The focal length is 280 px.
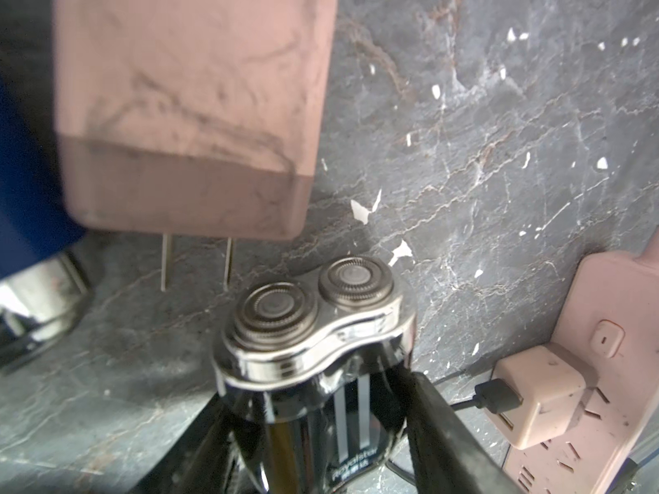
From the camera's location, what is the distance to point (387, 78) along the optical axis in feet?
0.249

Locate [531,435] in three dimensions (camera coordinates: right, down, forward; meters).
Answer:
(0.103, 0.090, 0.146)

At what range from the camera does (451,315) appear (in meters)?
0.126

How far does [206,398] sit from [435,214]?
0.100 m

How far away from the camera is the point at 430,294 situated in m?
0.116

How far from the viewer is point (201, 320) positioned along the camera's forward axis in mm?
83

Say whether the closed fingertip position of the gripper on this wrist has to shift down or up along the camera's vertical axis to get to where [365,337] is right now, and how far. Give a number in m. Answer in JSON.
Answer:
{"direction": "up", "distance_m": 0.024}

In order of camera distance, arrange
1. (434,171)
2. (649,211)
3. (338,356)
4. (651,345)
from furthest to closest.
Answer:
(649,211), (651,345), (434,171), (338,356)

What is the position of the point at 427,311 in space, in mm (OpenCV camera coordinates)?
(42, 25, 119)

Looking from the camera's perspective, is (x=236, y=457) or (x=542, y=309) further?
(x=542, y=309)

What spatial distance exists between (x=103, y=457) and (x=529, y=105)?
18.1 cm

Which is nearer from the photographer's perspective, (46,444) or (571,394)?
(46,444)

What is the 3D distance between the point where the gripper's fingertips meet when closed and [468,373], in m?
0.093

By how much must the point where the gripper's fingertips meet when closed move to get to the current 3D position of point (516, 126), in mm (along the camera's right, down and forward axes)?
(69, -88, 2)

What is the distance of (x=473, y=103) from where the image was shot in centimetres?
8.9

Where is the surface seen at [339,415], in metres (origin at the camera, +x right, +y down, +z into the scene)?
(0.003, 0.043, 0.078)

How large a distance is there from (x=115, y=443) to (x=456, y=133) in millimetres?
144

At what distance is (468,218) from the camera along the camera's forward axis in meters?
0.108

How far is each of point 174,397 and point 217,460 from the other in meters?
0.024

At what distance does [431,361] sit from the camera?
0.133 meters

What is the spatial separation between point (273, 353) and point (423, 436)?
0.173ft

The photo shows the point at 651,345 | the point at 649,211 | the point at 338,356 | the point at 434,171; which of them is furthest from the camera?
the point at 649,211

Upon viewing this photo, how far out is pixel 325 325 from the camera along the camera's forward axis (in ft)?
0.231

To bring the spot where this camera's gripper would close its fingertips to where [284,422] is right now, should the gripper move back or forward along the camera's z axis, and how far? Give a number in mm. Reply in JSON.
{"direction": "back", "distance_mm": 27}

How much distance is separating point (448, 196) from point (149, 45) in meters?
0.093

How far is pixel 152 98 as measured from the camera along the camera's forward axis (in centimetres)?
4.0

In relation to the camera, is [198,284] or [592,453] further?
[592,453]
